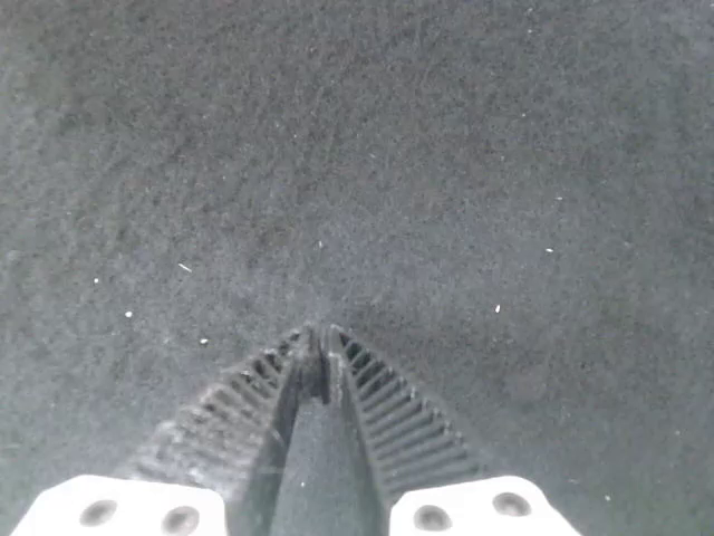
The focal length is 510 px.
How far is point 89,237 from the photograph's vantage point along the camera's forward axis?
14.6cm

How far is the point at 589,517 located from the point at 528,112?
0.110m

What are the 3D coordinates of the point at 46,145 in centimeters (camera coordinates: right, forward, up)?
(-8.9, 14.9, 3.4)

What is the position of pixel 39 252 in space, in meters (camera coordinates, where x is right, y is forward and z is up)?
(-0.089, 0.146, 0.002)

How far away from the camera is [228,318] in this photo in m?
0.142

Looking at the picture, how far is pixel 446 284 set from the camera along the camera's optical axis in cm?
14.0

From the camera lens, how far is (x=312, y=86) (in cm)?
14.6

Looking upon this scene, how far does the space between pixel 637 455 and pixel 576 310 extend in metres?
0.040

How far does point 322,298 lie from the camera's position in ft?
0.462

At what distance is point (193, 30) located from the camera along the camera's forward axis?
14.9 centimetres

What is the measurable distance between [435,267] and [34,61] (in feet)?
0.438

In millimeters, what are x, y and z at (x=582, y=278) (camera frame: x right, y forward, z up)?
(63, 138, -5)

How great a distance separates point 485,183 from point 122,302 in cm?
10.7

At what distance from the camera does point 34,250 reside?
0.146 m

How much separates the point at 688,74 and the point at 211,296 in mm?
147

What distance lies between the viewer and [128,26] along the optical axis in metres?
0.150

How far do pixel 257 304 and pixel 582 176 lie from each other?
0.317ft

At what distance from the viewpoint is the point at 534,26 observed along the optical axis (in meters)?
0.144
